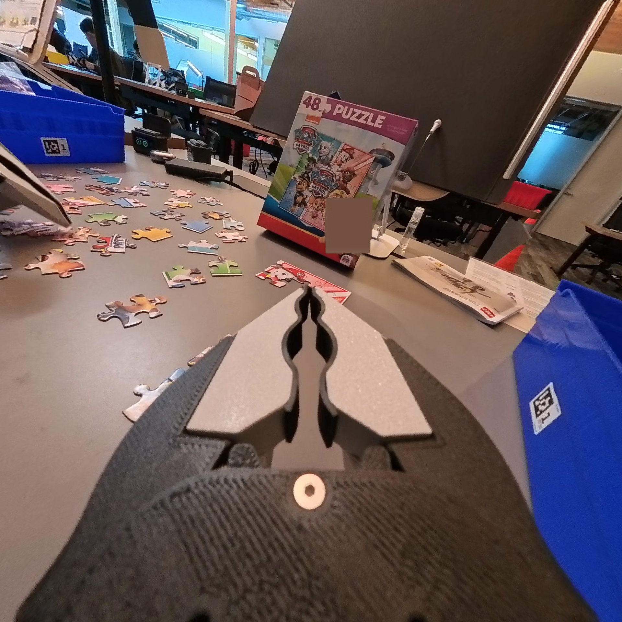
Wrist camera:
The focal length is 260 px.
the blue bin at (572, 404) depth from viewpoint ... 187 millimeters
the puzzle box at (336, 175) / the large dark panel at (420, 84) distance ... 184 millimeters
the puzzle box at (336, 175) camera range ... 389 millimeters
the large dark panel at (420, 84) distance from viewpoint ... 389 millimeters
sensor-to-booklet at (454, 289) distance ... 443 millimeters
